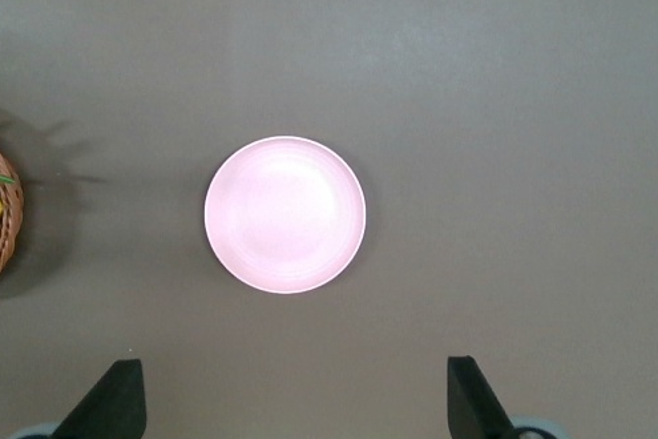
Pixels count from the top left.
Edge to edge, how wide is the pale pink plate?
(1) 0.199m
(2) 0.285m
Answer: (1)
